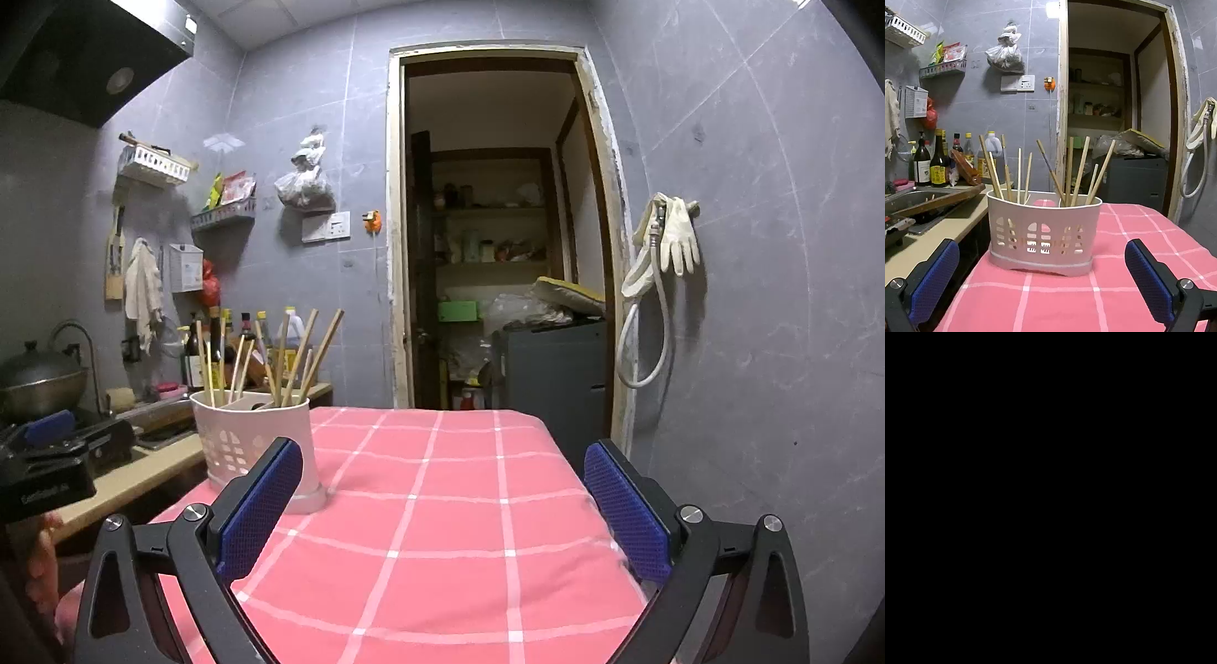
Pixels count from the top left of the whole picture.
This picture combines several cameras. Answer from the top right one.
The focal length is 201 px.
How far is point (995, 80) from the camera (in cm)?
91.9
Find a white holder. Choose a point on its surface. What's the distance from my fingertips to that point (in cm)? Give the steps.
Where the fingertips would meet: pixel (1039, 236), depth ≈ 13.1 cm
White holder: pixel (1044, 234), depth ≈ 29.9 cm
Forward = object depth - fingertip depth = 29.9 - 13.1 = 16.8 cm
Right of the fingertips ≈ 0.7 cm
Down from the fingertips ≈ 4.3 cm
Straight-line distance = √(forward² + right² + down²) = √(16.8² + 0.7² + 4.3²) = 17.4 cm
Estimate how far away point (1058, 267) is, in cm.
31.0
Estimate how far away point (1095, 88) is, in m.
2.08
